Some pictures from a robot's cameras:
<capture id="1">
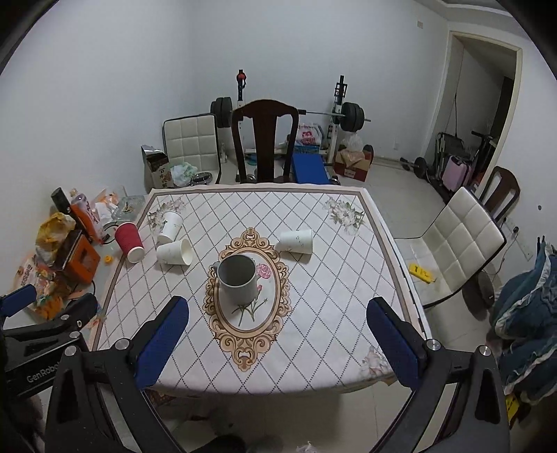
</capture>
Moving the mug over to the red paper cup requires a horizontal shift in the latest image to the left.
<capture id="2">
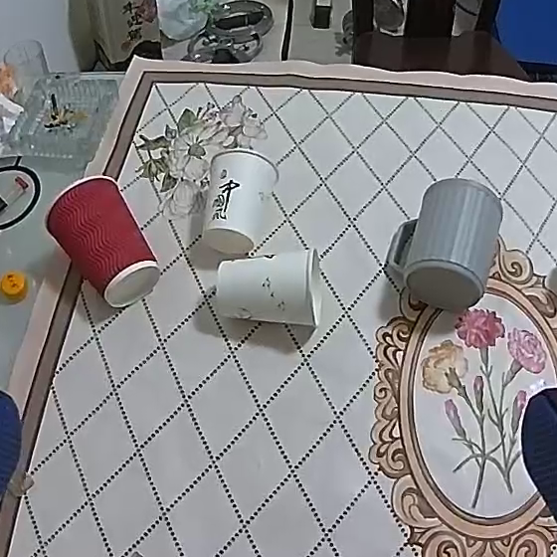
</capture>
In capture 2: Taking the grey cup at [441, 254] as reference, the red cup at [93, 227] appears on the left side in the photo.
